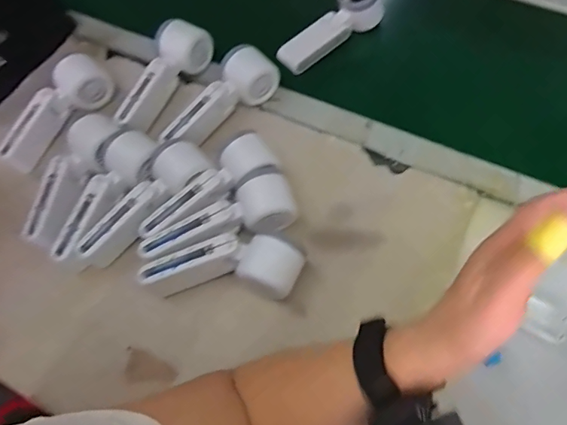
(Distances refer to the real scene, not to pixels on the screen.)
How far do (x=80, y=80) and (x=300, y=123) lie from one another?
272 millimetres

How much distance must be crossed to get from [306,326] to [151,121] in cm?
32.7

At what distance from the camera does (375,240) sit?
19.34 inches

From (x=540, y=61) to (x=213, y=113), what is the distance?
1.988 feet

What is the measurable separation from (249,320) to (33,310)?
22.4cm

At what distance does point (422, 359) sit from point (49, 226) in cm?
41.2

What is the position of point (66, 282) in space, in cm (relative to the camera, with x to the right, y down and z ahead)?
(-22.5, 7.4, 50.2)

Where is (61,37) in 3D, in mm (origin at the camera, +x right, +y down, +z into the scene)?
(-299, -238, 655)

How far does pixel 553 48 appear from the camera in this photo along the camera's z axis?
761 mm

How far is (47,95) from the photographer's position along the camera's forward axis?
0.57m

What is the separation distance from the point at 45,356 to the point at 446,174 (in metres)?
0.46

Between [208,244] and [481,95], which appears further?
[481,95]

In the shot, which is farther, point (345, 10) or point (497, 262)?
point (345, 10)

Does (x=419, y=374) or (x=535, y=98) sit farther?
(x=535, y=98)

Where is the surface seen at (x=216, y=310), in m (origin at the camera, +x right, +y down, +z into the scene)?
(-0.068, 0.101, 0.479)

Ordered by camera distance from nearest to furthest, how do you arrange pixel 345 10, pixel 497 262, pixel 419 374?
1. pixel 497 262
2. pixel 419 374
3. pixel 345 10

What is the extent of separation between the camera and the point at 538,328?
0.41m

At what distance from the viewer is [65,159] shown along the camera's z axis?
531 mm

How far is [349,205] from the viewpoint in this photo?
51.3 cm

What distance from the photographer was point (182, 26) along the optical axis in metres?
0.60

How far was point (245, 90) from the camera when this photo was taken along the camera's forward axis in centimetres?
56.0

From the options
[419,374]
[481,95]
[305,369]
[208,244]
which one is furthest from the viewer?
[481,95]

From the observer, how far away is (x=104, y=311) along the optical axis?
48.5 centimetres
